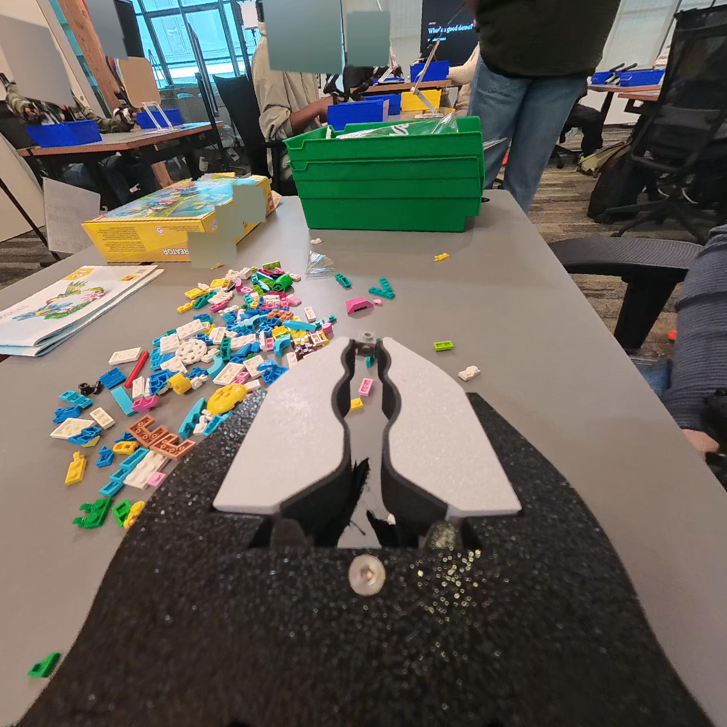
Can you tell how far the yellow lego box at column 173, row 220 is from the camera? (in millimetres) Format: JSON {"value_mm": 426}
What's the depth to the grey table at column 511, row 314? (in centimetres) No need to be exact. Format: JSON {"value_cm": 31}
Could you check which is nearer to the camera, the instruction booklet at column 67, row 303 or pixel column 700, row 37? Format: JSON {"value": "instruction booklet at column 67, row 303"}
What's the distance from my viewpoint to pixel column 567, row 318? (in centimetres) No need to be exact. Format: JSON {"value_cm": 30}
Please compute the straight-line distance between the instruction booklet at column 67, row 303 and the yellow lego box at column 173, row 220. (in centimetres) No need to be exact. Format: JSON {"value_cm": 17}
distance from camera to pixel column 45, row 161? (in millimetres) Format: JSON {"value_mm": 1958}
